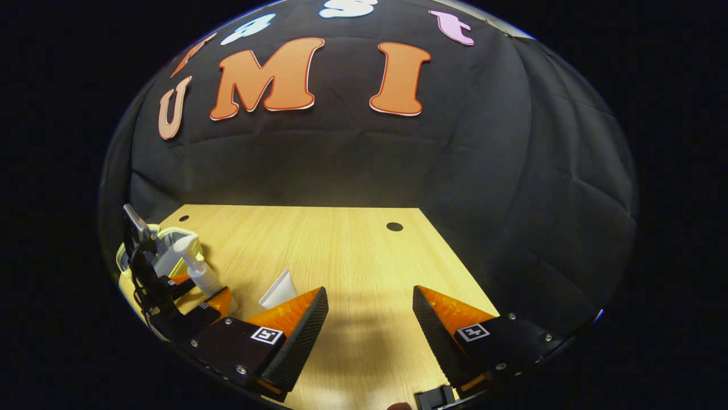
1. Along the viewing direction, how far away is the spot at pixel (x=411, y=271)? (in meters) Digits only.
0.41
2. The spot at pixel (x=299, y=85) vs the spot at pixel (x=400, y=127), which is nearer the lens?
spot at pixel (x=299, y=85)
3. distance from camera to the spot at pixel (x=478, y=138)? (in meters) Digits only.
0.52
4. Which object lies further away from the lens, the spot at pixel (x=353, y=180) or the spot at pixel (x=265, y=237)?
spot at pixel (x=353, y=180)
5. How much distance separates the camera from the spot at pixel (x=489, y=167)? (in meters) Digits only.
0.53
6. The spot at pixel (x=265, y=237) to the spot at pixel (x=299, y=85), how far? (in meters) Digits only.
0.51
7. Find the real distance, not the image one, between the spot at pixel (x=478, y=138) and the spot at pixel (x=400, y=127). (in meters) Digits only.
0.30
